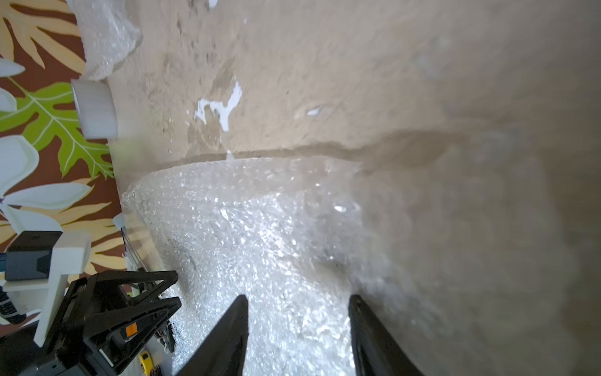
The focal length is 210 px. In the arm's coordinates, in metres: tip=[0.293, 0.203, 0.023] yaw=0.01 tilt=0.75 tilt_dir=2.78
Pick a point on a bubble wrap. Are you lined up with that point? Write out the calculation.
Bubble wrap: at (109, 33)
Spot straight below the gripper: (327, 282)
Gap right in the image ≈ -0.283 m
Gap up in the image ≈ 0.176 m
Image right, in the arm's axes = (cos(yaw), sin(yaw)) = (cos(0.01), sin(0.01)) = (1.000, 0.010)
Image up, in the arm's axes = (-sin(yaw), cos(yaw)) = (-0.010, 1.000)
Move = gap right · image right + gap up · image up = -0.283 · (1.000, 0.010) + 0.176 · (-0.010, 1.000) = (-0.285, 0.173) m
New position = tip + move = (0.293, 0.203) + (-0.285, 0.173) = (0.008, 0.376) m
Length of the move = √((-0.285)² + 0.173²) = 0.333 m
Lined up (within 0.02 m)? 0.333 ≥ 0.02, so no
